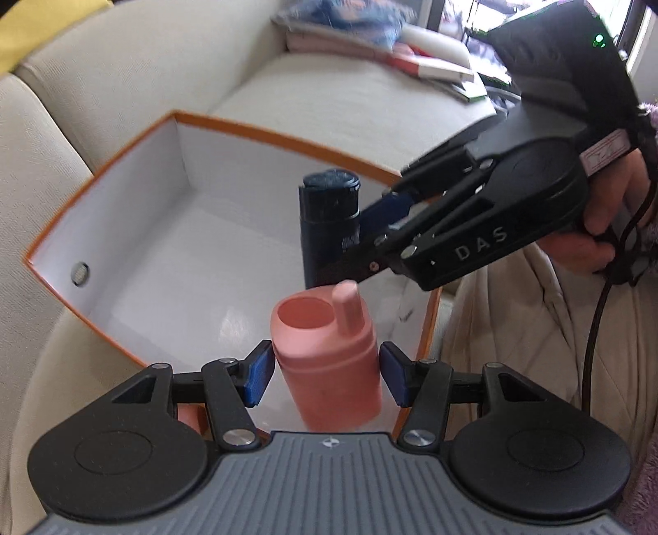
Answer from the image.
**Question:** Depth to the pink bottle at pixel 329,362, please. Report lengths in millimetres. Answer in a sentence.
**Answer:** Along the camera's viewing axis, the pink bottle at pixel 329,362 is 116 millimetres out.

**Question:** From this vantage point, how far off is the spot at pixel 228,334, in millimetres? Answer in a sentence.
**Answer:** The spot at pixel 228,334 sits 265 millimetres from the camera.

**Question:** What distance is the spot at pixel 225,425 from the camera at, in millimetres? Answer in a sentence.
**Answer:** The spot at pixel 225,425 sits 65 millimetres from the camera.

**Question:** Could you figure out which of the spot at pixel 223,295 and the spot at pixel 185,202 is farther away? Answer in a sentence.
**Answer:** Of the spot at pixel 223,295 and the spot at pixel 185,202, the one farther from the camera is the spot at pixel 185,202.

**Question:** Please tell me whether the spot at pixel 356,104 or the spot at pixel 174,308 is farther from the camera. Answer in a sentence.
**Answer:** Depth comparison of the spot at pixel 356,104 and the spot at pixel 174,308: the farther is the spot at pixel 356,104.

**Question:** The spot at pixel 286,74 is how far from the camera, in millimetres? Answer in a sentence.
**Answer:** From the lens, the spot at pixel 286,74 is about 562 millimetres away.

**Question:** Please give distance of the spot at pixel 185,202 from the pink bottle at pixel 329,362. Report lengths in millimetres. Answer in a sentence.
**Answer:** The Euclidean distance from the spot at pixel 185,202 to the pink bottle at pixel 329,362 measures 313 millimetres.

